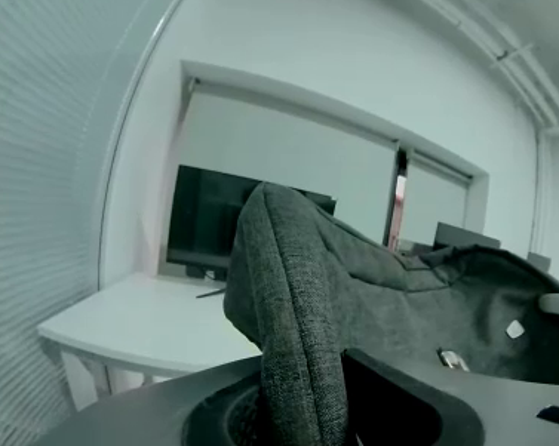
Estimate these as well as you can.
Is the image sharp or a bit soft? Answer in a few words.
A bit soft and grainy.
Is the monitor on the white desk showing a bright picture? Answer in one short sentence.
No, its screen is dark.
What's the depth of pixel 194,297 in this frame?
about 79.0 centimeters
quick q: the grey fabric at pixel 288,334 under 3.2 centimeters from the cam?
nope
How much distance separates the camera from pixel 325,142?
about 123.1 centimeters
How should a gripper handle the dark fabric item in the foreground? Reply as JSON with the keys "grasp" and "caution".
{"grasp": "pinch a thick fold or seam of the fabric", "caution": "it is soft and may sag or shift, so lift slowly"}
